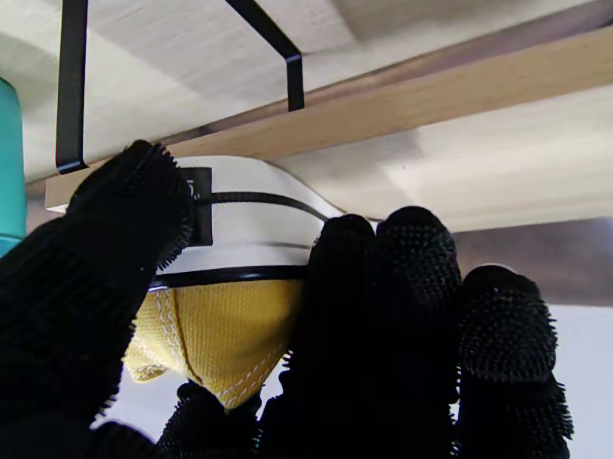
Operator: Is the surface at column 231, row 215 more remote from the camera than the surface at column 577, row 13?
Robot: No
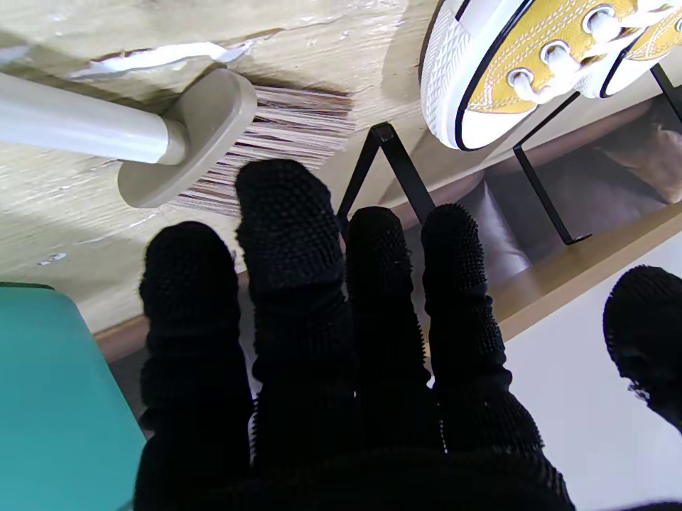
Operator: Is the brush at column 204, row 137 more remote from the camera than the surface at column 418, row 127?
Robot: No
